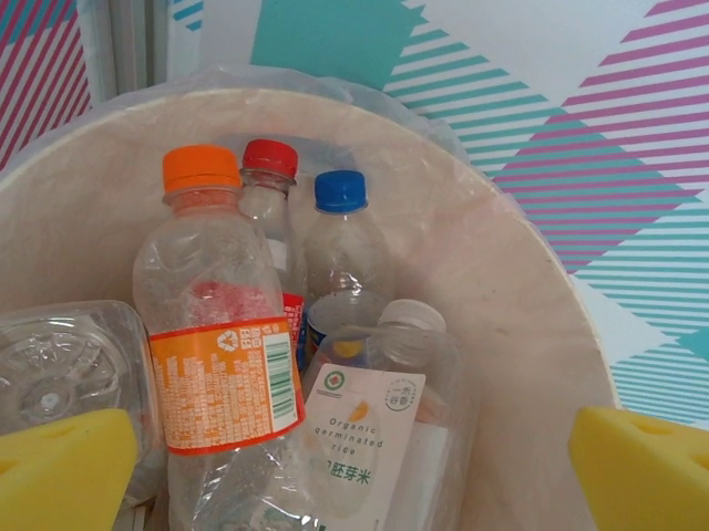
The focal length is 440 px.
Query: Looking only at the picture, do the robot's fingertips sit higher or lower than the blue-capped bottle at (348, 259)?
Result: Lower.
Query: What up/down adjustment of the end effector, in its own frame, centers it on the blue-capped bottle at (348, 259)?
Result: Down: 4.2 centimetres.
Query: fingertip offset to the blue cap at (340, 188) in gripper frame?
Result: Left: 0.5 centimetres / up: 0.3 centimetres / forward: 17.5 centimetres.
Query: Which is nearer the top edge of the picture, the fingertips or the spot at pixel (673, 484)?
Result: The fingertips.
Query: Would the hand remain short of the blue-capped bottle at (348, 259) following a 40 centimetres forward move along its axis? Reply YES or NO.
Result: NO.
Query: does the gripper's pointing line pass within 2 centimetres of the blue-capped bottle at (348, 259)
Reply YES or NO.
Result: NO.
